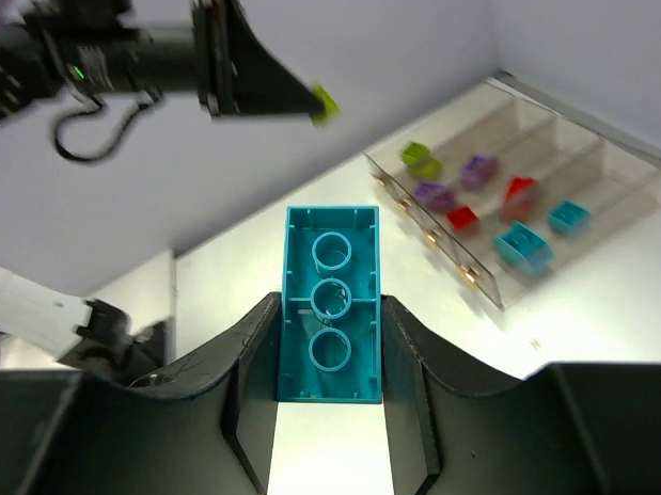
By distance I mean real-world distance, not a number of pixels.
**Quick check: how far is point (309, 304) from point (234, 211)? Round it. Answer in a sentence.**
Between point (309, 304) and point (234, 211), the distance is 0.73 m.

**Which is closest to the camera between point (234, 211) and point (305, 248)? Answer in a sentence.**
The nearer to the camera, of point (234, 211) and point (305, 248), is point (305, 248).

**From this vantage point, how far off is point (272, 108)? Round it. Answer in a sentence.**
Relative to the camera, point (272, 108) sits at a depth of 0.35 m.

